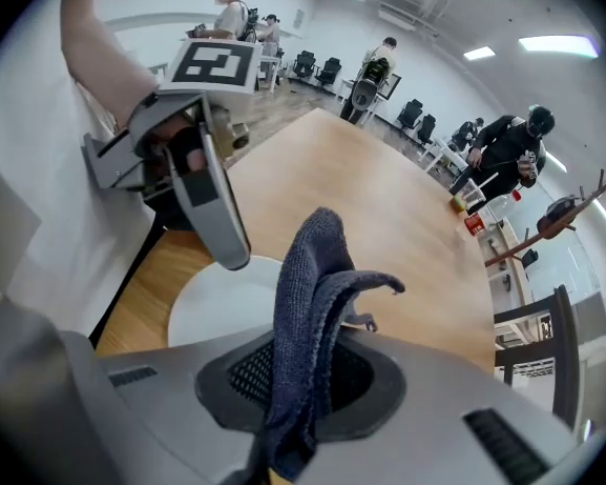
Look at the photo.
What's nearer the camera in this picture, the spot at pixel (388, 229) or the spot at pixel (254, 379)?

spot at pixel (254, 379)

What's nearer the camera in this picture, the spot at pixel (153, 241) or the spot at pixel (433, 221)?

spot at pixel (153, 241)

What's nearer the camera in this picture, the spot at pixel (426, 229) or the spot at pixel (301, 222)?

spot at pixel (301, 222)

Please report the distance between the lens and the spot at pixel (267, 311). I need it in centimeters.

15.3

If you stretched a string from the spot at pixel (426, 229) straight to the spot at pixel (433, 221), how long would it be in centimeters?

6.5

In the actual world, the spot at pixel (254, 379) is how far from the spot at pixel (267, 311) in centimeters?

9.1

What's the straight distance from the spot at pixel (153, 241) over to the spot at pixel (301, 222) in centimeters?

19.4

